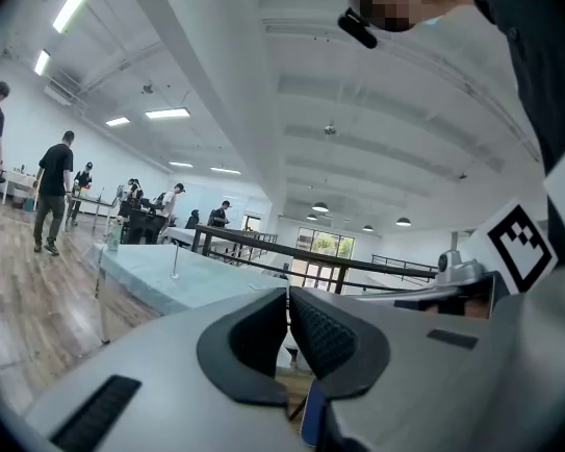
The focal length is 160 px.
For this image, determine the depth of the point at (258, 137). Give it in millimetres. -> 2254 millimetres.
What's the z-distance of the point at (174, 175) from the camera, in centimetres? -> 524.6 centimetres.
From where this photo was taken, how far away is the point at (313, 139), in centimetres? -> 336.8 centimetres.
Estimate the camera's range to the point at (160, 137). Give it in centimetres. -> 428.8 centimetres.
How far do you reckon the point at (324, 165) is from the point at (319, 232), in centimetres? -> 273.9 centimetres.
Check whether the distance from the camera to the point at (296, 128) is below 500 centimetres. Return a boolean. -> True
